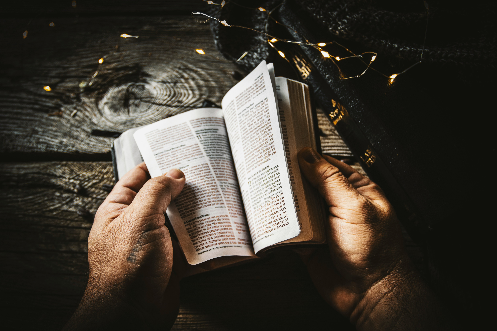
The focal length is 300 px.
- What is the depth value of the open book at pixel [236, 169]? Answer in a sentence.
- The camera is 26.4 cm from the open book at pixel [236, 169].
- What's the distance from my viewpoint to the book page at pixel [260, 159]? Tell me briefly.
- 23.6 cm from the camera.
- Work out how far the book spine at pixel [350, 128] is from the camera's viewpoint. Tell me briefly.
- Close to 29.1 cm.
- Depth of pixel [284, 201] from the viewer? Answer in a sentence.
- Its depth is about 22.0 cm.
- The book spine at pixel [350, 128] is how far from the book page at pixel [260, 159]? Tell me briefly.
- Roughly 11.0 cm in a straight line.
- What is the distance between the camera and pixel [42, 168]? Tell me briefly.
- About 30.9 cm.
